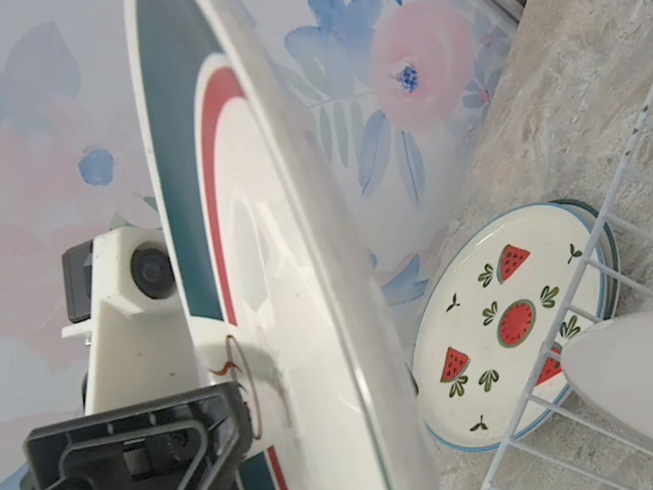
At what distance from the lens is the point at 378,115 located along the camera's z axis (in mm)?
705

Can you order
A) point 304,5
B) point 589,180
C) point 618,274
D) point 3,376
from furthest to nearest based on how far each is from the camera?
point 304,5 → point 3,376 → point 589,180 → point 618,274

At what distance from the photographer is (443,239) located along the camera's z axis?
0.737 m

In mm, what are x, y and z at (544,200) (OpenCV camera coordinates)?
(200, -39, 545)

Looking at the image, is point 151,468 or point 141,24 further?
point 151,468

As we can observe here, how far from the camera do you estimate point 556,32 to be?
24.95 inches

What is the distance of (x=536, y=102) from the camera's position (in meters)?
0.619

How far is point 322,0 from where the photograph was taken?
68.0 cm

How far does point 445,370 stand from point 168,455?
0.367 metres

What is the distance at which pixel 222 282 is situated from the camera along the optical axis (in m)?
0.194

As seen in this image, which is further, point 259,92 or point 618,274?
point 618,274

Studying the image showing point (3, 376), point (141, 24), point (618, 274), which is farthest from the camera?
point (3, 376)

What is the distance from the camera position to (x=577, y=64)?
58.0 centimetres

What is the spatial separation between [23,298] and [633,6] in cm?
57.9

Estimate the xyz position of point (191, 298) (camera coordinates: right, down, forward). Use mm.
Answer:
(-43, 18, 219)

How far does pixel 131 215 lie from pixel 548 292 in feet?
1.234

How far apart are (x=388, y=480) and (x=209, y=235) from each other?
0.131 m

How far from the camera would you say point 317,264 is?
0.071 meters

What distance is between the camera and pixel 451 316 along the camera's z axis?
1.830ft

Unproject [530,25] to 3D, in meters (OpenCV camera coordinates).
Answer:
(0.229, -0.227, 0.685)

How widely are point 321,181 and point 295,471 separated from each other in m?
0.123

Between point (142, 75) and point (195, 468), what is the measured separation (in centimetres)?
9.6

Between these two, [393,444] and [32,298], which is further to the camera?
[32,298]
